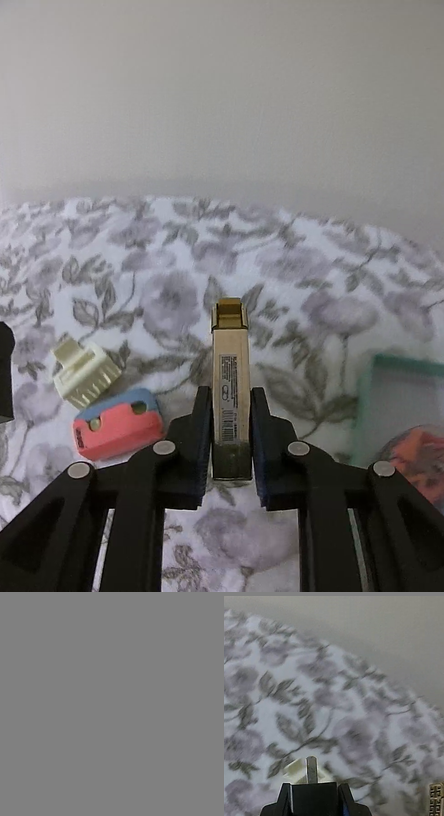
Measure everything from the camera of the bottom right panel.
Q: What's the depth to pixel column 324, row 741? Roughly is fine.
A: approximately 26 cm
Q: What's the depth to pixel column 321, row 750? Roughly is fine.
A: approximately 25 cm
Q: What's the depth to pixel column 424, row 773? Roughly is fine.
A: approximately 28 cm
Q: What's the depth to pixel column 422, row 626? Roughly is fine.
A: approximately 32 cm
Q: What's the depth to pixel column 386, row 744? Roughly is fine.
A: approximately 29 cm
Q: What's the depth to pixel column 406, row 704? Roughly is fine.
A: approximately 36 cm
